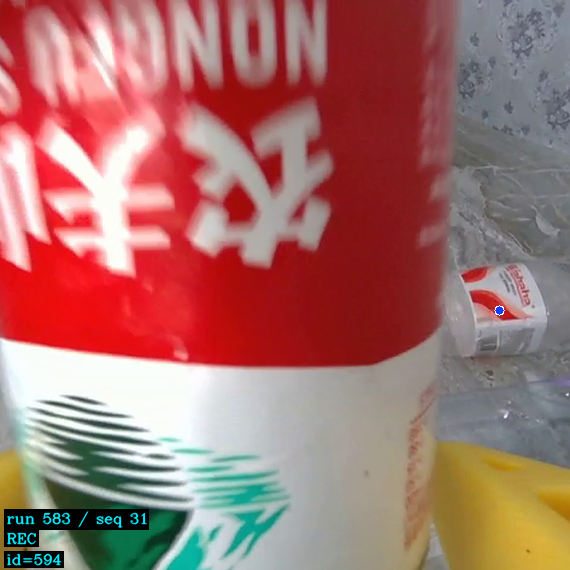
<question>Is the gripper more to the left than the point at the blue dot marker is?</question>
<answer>yes</answer>
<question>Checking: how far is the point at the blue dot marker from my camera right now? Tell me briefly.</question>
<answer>I'd estimate 13.0 inches.</answer>
